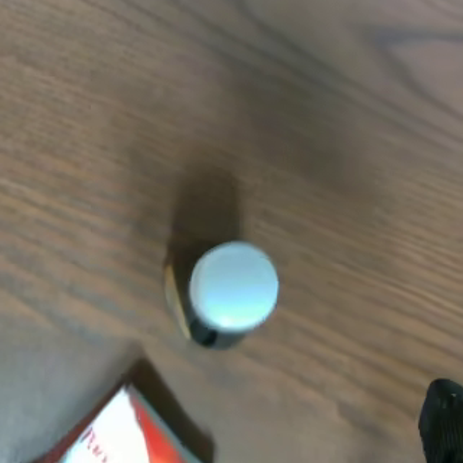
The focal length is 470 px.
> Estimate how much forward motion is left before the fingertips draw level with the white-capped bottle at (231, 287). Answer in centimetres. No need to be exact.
The white-capped bottle at (231, 287): 7 cm.
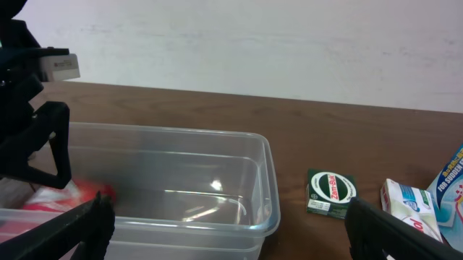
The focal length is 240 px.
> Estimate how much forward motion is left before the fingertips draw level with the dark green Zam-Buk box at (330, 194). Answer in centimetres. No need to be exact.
The dark green Zam-Buk box at (330, 194): 16 cm.
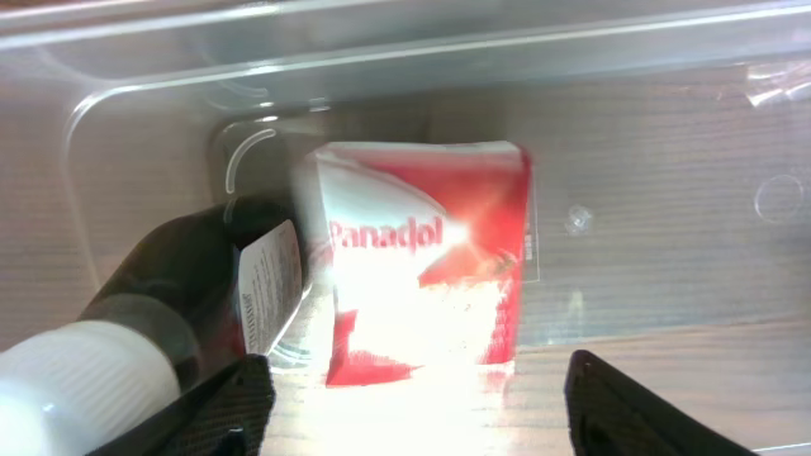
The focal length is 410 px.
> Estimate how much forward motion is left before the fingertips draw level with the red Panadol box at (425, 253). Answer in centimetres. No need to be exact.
The red Panadol box at (425, 253): 4 cm.
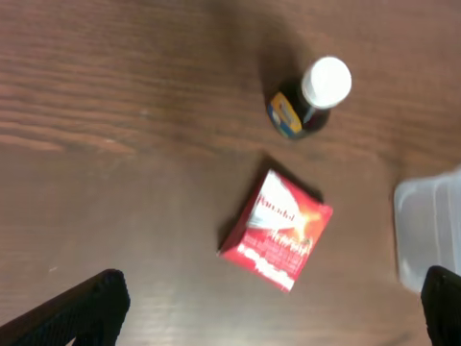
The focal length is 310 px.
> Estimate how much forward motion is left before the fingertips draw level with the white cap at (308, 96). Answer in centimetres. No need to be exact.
The white cap at (308, 96): 15 cm.
